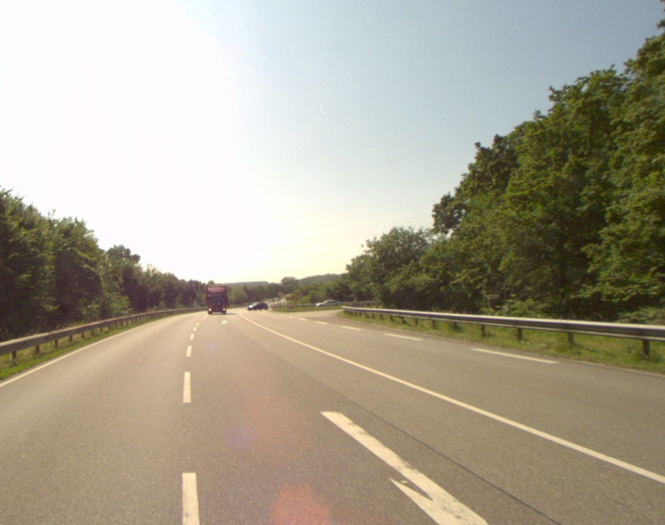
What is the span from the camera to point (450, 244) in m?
49.1

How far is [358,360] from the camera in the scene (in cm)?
1251

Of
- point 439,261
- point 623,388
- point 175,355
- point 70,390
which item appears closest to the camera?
point 70,390

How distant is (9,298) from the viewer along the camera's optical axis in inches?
667

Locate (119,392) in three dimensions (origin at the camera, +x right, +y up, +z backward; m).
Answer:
(-3.83, -2.34, -7.83)

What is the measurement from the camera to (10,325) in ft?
55.0

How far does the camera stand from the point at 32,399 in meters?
6.92

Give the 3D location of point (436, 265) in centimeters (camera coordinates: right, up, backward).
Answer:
(865, -45, -4798)

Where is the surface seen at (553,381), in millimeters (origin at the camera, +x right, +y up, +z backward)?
(3768, -2207, -9936)

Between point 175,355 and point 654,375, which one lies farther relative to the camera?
point 175,355

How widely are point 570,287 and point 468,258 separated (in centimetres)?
1856

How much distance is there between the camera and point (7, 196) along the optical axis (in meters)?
18.7

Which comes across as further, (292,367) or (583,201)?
(583,201)

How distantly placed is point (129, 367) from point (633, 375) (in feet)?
33.8

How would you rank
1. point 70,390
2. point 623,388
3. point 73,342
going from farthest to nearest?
1. point 73,342
2. point 623,388
3. point 70,390

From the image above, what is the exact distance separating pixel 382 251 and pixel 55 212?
109 feet

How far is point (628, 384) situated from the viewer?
31.7 feet

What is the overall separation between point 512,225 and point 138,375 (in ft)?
85.4

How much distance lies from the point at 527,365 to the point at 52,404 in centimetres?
979

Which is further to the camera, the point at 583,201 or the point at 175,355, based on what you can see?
the point at 583,201

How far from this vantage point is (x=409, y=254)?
53533mm

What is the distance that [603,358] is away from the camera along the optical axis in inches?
488

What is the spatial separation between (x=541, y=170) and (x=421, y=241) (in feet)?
75.6
